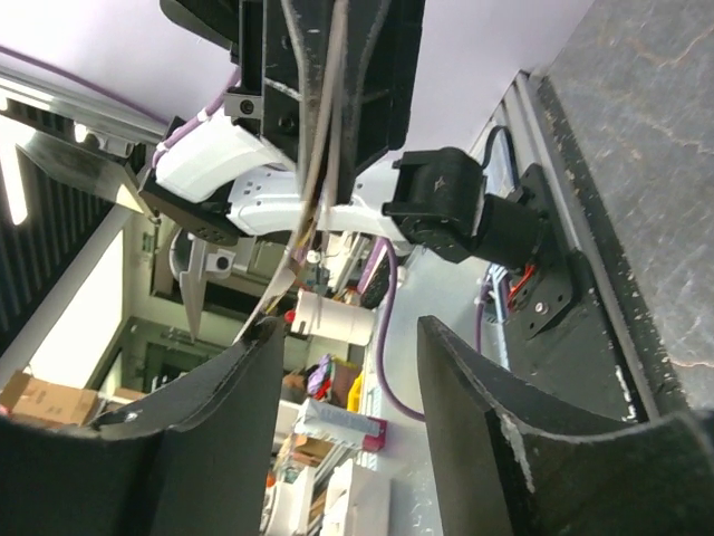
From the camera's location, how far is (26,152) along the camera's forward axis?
759mm

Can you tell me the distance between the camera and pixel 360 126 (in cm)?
19.1

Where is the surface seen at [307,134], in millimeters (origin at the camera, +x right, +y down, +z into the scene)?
(-14, -38, 136)

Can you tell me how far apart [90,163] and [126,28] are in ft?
0.67

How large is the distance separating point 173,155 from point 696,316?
16.97 inches

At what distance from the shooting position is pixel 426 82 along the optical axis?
691 mm

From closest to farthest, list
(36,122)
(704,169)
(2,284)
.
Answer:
(704,169) → (36,122) → (2,284)

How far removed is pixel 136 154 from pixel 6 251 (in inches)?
140.30

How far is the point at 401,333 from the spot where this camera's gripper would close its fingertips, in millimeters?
679

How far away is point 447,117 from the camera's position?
728 mm

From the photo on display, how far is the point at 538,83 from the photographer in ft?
2.05

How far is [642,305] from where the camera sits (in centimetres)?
32.5

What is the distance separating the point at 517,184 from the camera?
21.19 inches

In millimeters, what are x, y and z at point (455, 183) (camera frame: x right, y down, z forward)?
(85, -73, 416)

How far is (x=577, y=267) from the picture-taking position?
0.40 m

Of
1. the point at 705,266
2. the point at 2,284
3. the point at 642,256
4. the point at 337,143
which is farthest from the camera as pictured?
the point at 2,284

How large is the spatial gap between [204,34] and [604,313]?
33.1cm

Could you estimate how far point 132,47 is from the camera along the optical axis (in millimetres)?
687

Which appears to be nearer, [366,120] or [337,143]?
[337,143]

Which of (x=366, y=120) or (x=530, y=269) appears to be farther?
(x=530, y=269)

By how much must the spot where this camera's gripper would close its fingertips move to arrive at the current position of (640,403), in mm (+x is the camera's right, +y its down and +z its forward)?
(181, 68, 153)

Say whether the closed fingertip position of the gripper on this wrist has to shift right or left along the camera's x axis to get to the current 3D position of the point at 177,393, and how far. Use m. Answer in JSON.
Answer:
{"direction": "left", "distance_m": 0.030}

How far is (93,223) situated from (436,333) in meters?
4.96

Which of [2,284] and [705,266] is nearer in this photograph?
[705,266]

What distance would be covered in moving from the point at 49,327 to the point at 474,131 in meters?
4.35

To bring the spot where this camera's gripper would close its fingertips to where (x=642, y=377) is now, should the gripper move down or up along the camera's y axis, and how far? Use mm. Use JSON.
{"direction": "down", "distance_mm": 53}

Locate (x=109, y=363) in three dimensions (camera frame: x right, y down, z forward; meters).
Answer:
(-2.230, 0.861, 4.307)
